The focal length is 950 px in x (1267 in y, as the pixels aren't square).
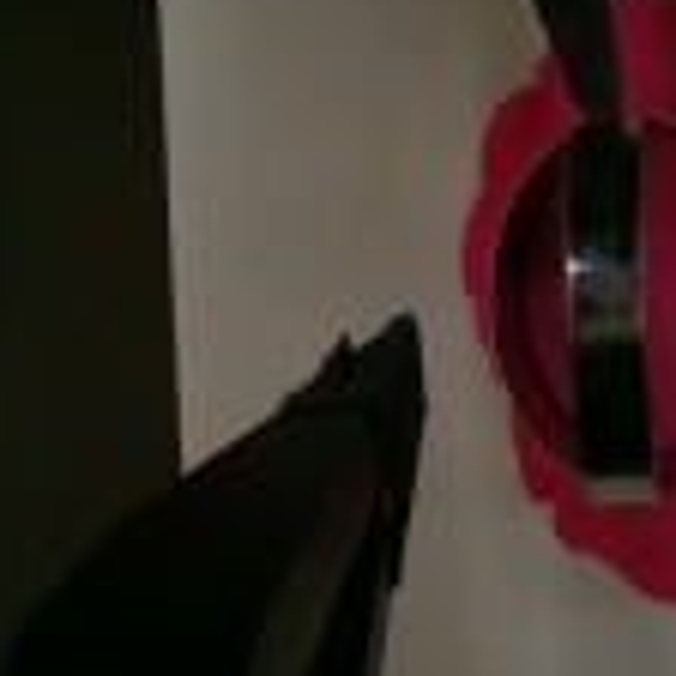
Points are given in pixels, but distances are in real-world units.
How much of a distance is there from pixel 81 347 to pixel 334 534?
17.3cm

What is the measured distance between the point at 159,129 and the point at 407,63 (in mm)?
66

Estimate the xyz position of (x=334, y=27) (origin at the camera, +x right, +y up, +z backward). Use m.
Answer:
(-0.001, 0.056, -0.226)

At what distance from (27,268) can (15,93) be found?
0.034m

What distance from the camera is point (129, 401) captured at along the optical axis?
0.255 meters

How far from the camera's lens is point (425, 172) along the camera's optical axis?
22.0 cm

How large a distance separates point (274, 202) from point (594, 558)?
0.326 feet

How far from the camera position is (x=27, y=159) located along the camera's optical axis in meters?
0.262

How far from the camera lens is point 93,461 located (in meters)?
0.261

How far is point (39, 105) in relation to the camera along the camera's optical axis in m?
0.259

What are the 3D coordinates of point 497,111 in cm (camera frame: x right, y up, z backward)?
(3.6, 3.9, -21.1)

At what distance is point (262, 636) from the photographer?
0.079 metres

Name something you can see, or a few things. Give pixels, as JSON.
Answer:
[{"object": "cutter", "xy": [594, 292]}]

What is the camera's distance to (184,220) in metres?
0.246

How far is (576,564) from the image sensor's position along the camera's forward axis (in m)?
0.214
